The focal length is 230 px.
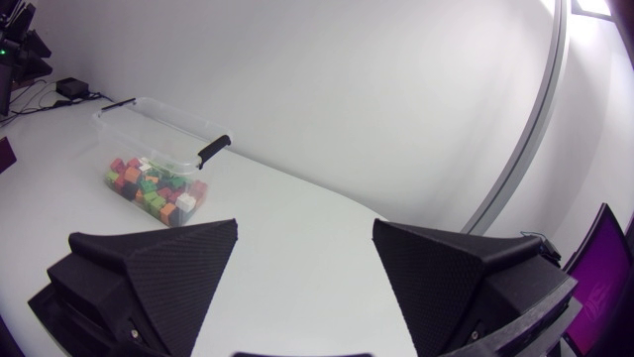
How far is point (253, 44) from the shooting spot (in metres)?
0.599

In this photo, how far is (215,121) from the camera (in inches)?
28.18

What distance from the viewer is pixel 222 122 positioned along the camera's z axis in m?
0.716

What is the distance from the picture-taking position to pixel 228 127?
2.370ft

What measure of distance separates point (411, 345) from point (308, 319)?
0.778 ft

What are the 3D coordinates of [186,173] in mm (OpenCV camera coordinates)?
(-180, 9, 301)

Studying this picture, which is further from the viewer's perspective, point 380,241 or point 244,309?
point 244,309

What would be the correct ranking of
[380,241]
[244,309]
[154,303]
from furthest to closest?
[244,309]
[380,241]
[154,303]

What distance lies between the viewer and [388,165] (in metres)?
0.730

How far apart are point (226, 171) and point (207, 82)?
0.308 metres

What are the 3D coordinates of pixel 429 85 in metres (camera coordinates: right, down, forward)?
(0.381, -0.255, 0.602)

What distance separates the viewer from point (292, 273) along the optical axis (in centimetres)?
41.8

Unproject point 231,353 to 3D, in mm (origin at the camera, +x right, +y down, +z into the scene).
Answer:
(-112, 272, 231)

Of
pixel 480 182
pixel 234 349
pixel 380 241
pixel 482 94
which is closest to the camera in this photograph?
pixel 380 241

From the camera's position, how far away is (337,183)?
30.59 inches

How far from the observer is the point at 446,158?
69.6 cm

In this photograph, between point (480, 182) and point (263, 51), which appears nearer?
point (263, 51)

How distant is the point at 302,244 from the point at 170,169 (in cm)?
33.5

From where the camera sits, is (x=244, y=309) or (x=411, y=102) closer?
(x=244, y=309)

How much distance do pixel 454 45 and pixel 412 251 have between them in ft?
2.484

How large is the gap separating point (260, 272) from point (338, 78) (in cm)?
55.0

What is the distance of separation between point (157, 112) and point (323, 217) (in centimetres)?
52.2

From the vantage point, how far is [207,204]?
488 mm
